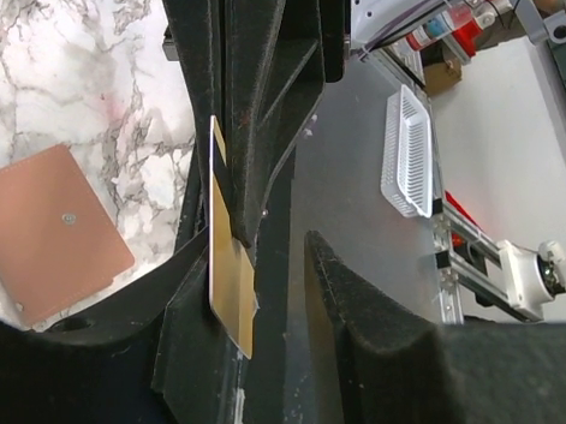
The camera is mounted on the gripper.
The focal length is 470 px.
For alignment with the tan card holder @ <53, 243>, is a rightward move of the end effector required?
no
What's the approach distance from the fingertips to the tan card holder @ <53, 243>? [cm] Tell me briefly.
Roughly 9.5 cm.
